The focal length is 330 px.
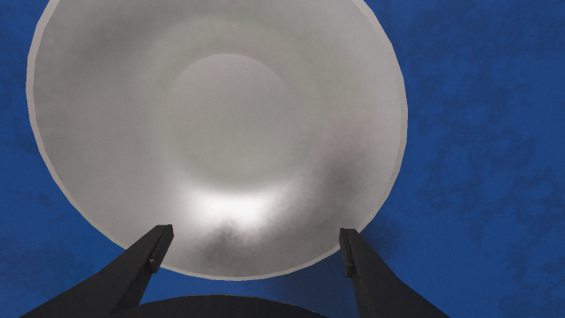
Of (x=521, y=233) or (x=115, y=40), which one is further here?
(x=521, y=233)

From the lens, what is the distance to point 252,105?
18.5cm

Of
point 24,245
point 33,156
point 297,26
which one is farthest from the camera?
point 24,245

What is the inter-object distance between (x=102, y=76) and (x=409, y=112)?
16.7 cm

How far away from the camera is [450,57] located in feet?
0.575

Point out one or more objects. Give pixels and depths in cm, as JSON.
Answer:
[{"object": "bowl", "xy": [220, 124], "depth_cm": 19.1}]

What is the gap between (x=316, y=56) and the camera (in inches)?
6.51

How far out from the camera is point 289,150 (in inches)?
7.78

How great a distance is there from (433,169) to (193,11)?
0.545ft

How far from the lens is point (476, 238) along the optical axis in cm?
23.1

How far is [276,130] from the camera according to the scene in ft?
0.630

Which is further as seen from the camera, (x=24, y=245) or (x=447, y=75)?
(x=24, y=245)

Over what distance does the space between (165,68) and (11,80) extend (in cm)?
9.2

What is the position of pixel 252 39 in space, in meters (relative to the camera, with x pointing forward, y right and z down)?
(0.169, -0.016, -0.062)

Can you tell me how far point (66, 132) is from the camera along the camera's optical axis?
16.5 centimetres

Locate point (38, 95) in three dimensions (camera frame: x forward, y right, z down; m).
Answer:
(0.148, -0.111, -0.029)

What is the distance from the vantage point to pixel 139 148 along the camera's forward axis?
0.192 m

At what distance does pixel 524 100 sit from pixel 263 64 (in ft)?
0.489
